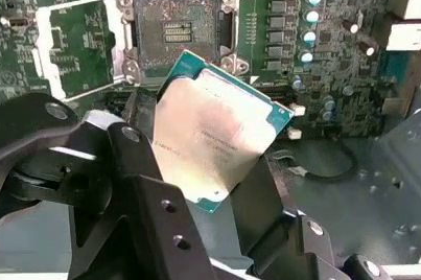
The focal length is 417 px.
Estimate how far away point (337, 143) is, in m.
0.334
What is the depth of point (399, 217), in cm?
24.6
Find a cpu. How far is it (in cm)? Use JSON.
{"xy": [209, 131], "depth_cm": 14.3}
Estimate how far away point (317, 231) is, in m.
0.119
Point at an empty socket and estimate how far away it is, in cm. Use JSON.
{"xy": [173, 26], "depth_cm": 29.0}
